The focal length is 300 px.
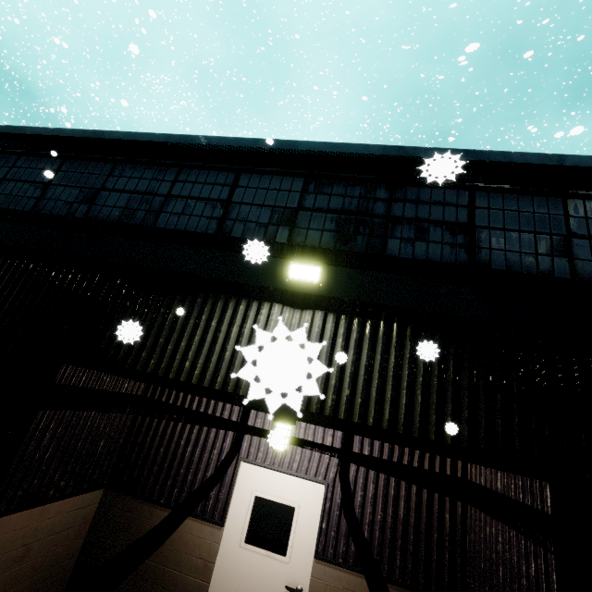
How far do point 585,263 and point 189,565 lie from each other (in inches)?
289

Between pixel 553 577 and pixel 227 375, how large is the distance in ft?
12.4

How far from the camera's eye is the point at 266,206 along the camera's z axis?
499 centimetres

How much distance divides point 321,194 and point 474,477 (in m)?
5.02

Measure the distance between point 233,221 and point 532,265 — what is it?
4.44 metres

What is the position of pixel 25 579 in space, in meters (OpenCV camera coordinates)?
(-3.76, 3.94, 4.12)

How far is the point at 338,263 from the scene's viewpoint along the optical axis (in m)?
4.18

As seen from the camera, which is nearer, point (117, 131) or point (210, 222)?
point (210, 222)

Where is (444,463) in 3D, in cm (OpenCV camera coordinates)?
(242, 273, 482)

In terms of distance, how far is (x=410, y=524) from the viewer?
4.57 metres

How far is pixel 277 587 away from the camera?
4492mm

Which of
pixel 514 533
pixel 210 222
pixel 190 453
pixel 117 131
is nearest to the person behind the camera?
pixel 514 533

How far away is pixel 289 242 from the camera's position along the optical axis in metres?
4.66

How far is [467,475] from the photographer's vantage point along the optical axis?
472 centimetres

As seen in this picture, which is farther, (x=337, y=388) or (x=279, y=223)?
(x=279, y=223)

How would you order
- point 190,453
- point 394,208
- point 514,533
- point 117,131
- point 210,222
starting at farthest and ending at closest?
point 117,131, point 190,453, point 210,222, point 394,208, point 514,533

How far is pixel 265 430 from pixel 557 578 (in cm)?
397

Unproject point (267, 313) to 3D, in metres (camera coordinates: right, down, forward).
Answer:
(-0.39, 0.24, 4.08)

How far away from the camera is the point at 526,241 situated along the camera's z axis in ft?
13.7

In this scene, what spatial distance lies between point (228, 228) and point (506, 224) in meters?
4.24

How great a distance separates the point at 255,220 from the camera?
4906 millimetres

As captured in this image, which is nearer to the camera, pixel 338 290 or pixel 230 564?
pixel 338 290

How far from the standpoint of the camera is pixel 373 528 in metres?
4.61
